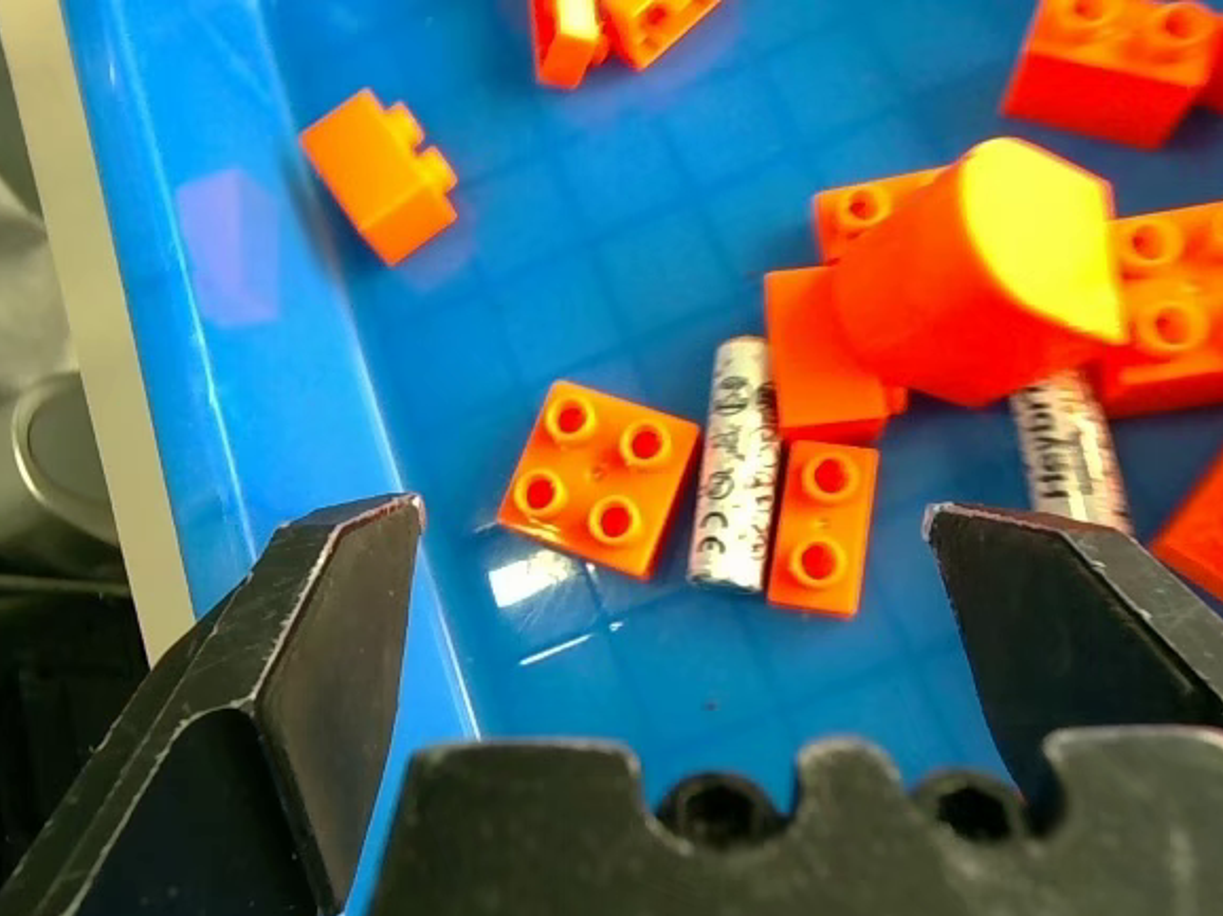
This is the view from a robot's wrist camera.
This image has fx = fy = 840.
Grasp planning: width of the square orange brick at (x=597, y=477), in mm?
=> 31 millimeters
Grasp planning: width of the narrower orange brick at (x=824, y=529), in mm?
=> 16 millimeters
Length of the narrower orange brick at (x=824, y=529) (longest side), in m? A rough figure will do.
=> 0.03 meters
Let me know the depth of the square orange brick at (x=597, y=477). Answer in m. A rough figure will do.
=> 0.16 meters
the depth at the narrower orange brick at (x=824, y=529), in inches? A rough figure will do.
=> 6 inches
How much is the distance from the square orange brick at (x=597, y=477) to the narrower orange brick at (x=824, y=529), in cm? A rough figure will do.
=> 4 centimeters
